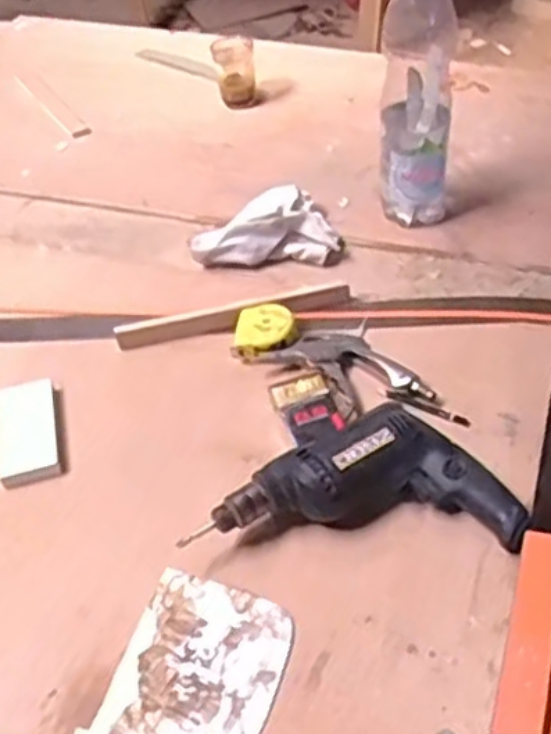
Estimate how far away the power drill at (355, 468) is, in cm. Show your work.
Edges: (179, 543), (518, 549)
Physical size ≈ 31.8 cm
Size in the image = √((518 − 179)² + (549 − 543)²) = 339 px
Focal length ≈ 860 px
Distance = focal length × physical size / size in the image = 860 × 31.8 / 339 = 80.7 cm
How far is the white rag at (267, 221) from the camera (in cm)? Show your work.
Edges: (190, 243), (343, 239)
Physical size ≈ 19.5 cm
Size in the image = √((343 − 190)² + (243 − 239)²) = 153 px
Distance = focal length × physical size / size in the image = 860 × 19.5 / 153 = 109.6 cm
